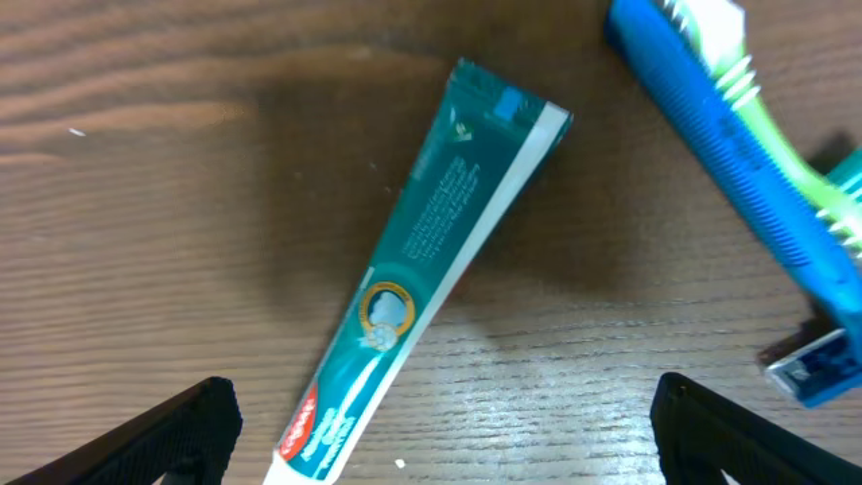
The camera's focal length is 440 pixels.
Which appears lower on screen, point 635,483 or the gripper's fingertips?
Point 635,483
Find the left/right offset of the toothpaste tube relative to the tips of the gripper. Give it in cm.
1.7 centimeters right
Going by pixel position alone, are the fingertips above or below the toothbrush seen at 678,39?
Below
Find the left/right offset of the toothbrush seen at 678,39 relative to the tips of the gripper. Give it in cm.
5.8 centimeters right
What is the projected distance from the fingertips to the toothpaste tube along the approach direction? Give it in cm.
Roughly 4.4 centimeters
